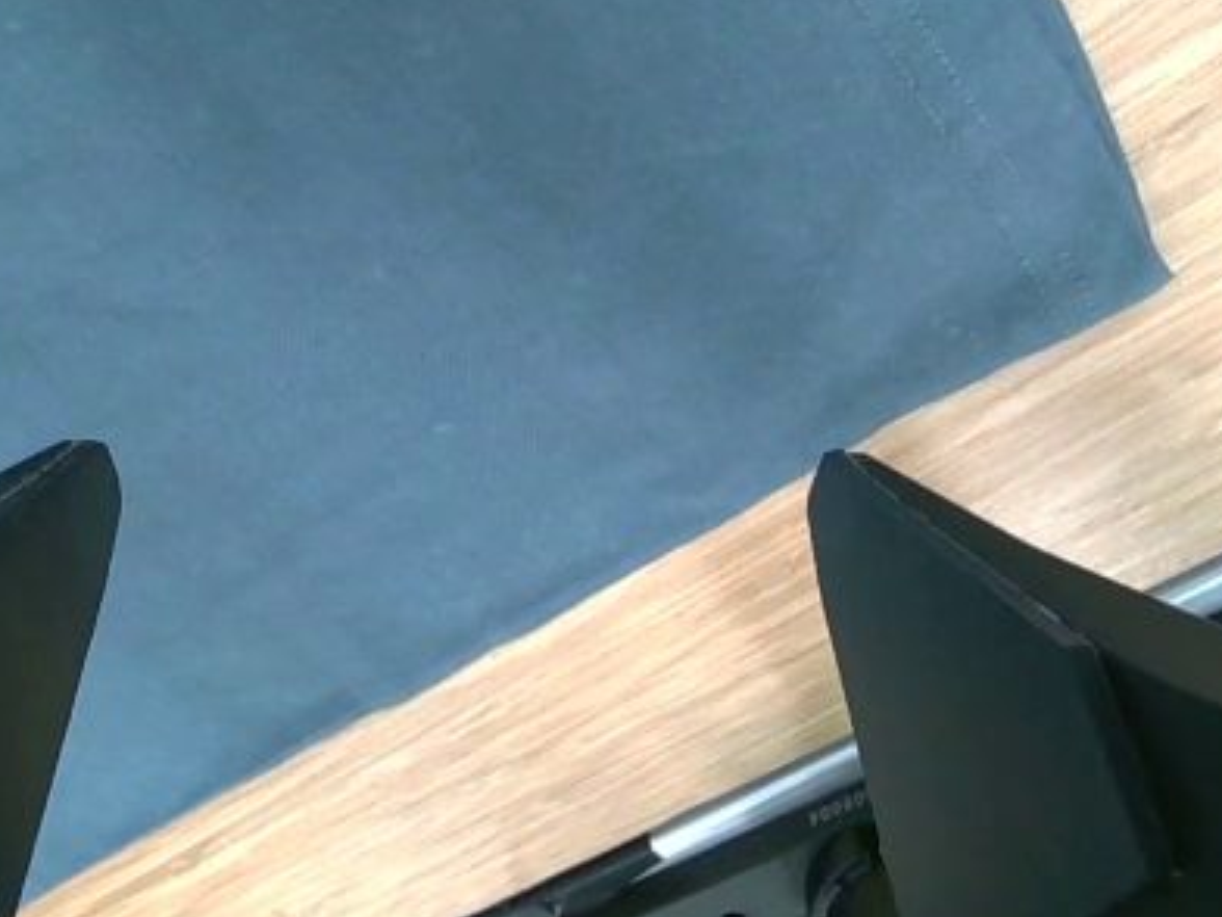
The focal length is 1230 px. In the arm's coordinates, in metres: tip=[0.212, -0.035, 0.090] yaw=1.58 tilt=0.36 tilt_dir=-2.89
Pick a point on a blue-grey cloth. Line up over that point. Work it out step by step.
Blue-grey cloth: pixel (441, 63)
Where the gripper would land: (501, 208)
Offset right in the image ≈ -0.010 m
Offset up in the image ≈ 0.026 m
Image right, in the arm's axes = (cos(yaw), sin(yaw)) = (cos(1.58), sin(1.58)) = (-0.009, 1.000)
Image up, in the arm's axes = (-sin(yaw), cos(yaw)) = (-1.000, -0.009)
Move = offset right · image right + offset up · image up = -0.010 · (-0.009, 1.000) + 0.026 · (-1.000, -0.009) = (-0.026, -0.010) m
New position = tip + move = (0.212, -0.035) + (-0.026, -0.010) = (0.186, -0.045) m
Length of the move = √((-0.026)² + (-0.010)²) = 0.028 m
Already lined up (within 0.02 m)? 0.028 ≥ 0.02, so no
